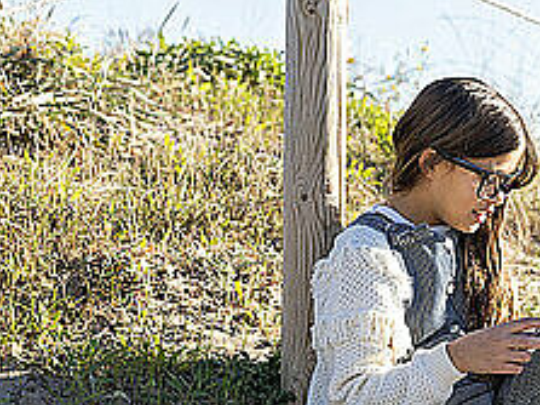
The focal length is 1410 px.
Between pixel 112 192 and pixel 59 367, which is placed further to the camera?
pixel 112 192

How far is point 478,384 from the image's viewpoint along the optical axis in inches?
129

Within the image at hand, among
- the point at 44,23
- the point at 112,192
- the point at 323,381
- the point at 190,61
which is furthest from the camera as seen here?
the point at 190,61

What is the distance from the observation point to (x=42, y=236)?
426 centimetres

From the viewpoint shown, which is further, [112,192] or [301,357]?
[112,192]

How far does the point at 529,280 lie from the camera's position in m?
5.80

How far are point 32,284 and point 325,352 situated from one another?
122 centimetres

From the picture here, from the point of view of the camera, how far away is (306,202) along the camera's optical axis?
353cm

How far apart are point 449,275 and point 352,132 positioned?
294 centimetres

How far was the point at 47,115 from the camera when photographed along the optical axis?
5.13 m

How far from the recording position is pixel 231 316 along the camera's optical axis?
14.1 ft

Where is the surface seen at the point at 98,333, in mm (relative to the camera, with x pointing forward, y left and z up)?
(3967, 472, -362)

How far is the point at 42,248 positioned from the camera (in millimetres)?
4228

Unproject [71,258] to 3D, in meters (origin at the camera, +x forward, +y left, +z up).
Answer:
(4.25, 0.58, -0.17)

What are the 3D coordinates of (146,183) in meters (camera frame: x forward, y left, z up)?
(4.98, 0.43, 0.07)

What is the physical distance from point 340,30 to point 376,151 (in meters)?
2.60

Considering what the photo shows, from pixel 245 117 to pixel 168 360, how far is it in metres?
2.40

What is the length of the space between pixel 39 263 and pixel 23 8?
3.89ft

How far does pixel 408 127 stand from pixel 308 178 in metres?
0.38

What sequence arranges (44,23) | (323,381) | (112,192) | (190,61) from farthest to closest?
(190,61) > (44,23) > (112,192) > (323,381)

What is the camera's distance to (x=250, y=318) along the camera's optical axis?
4327 millimetres

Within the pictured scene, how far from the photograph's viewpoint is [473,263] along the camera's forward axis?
3.40 meters

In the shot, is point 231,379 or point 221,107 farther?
point 221,107
